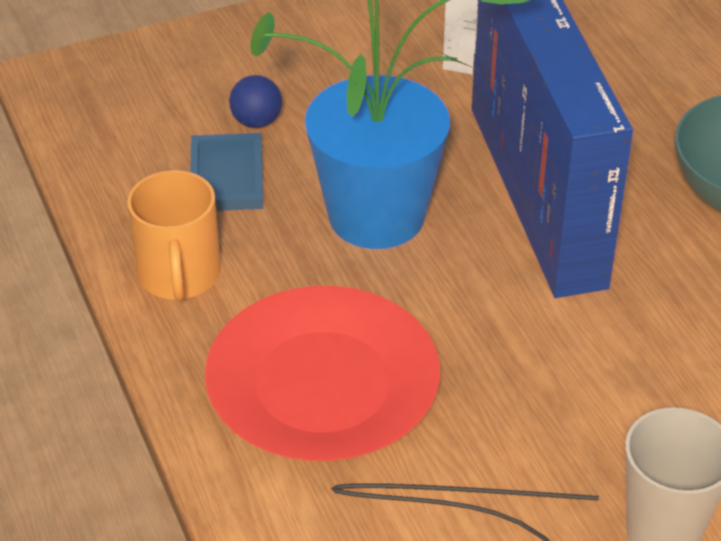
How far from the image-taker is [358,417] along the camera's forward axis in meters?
1.46

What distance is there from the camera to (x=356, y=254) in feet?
5.31

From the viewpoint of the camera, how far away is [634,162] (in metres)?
1.72

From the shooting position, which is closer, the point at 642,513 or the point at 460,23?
the point at 642,513

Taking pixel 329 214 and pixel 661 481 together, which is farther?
pixel 329 214

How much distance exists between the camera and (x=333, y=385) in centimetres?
149.1

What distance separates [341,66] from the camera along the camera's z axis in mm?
1835

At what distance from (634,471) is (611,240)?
1.009 feet

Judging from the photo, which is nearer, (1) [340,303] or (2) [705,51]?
(1) [340,303]

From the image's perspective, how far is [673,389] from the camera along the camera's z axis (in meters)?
1.49

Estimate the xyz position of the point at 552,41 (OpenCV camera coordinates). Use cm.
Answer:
(17.9, -21.4, 153.2)

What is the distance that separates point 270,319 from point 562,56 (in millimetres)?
366

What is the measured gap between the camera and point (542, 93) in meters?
1.50

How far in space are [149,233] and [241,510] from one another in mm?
286

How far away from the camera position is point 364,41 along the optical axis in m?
1.87

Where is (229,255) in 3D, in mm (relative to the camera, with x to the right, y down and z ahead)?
(-130, -15, 1618)

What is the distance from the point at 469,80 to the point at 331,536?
634 mm
